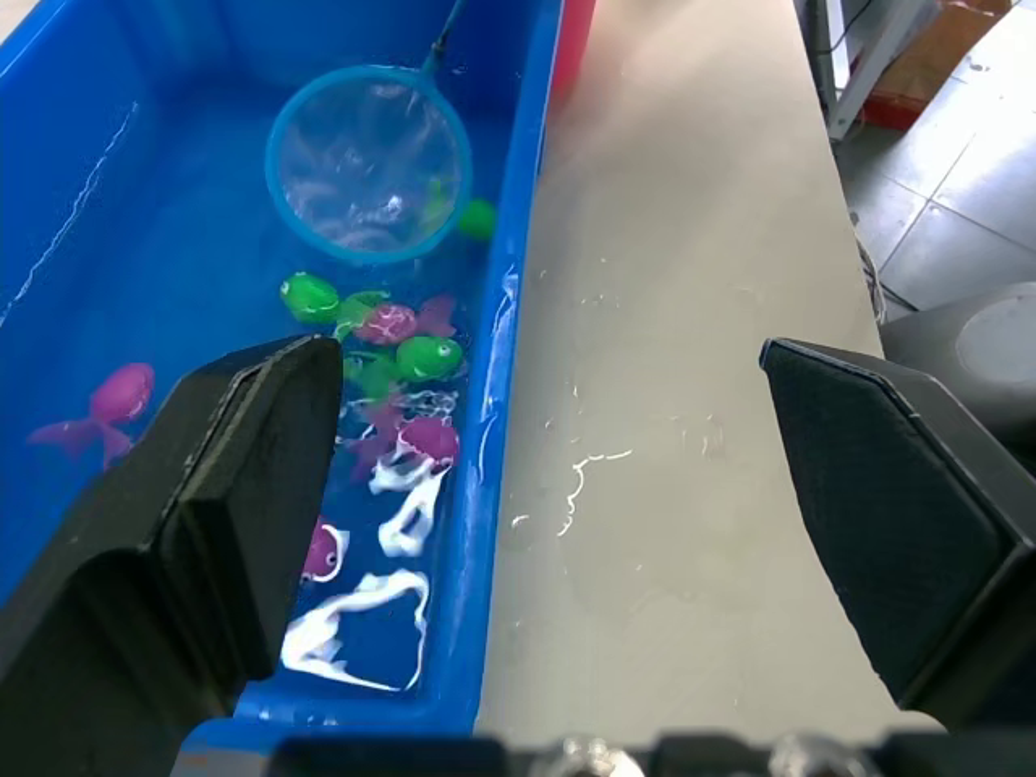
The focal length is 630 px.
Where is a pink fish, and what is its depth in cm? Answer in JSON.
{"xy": [390, 324], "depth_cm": 23.3}
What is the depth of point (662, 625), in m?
0.219
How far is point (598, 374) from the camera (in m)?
0.272
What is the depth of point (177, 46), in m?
0.260
